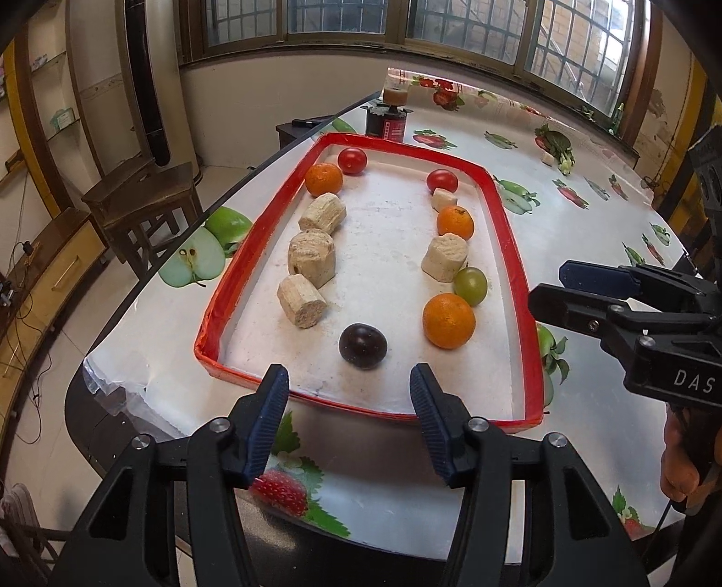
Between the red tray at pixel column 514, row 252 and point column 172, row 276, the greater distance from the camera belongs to the red tray at pixel column 514, row 252.
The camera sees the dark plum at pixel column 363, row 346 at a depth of 15 cm.
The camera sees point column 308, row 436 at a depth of 14 cm.
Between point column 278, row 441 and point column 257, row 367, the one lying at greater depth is point column 257, row 367.
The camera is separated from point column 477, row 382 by 17 cm.
